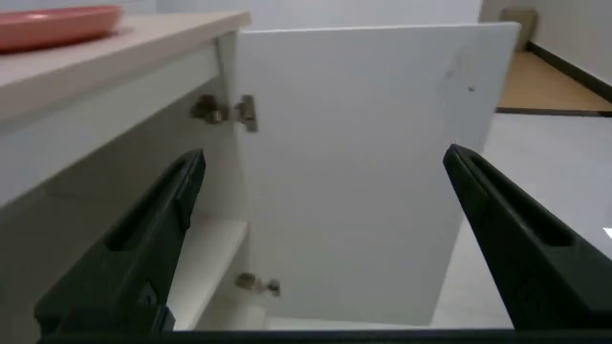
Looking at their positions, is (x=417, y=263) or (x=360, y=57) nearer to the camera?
(x=360, y=57)

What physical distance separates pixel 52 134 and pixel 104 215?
0.50 m

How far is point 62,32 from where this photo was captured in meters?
0.27

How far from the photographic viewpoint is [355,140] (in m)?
0.50

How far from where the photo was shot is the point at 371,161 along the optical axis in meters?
0.52

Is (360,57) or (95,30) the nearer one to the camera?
(95,30)

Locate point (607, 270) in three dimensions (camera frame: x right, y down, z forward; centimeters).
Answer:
(7.3, 2.2, 7.5)

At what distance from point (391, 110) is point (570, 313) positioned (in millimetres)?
424

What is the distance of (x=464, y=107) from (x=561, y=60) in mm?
2945

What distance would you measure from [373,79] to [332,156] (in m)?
0.14

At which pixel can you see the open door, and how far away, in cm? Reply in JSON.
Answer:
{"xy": [372, 163], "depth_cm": 52.0}

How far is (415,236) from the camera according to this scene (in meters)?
0.59

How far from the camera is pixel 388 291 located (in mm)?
688

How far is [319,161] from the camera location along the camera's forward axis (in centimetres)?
52.9

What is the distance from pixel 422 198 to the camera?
0.55 metres

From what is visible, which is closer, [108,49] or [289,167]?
[108,49]

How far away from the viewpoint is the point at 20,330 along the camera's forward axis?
1.469 feet

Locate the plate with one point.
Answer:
[53, 23]

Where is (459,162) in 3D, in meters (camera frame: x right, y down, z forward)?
(0.062, -0.006, 0.124)
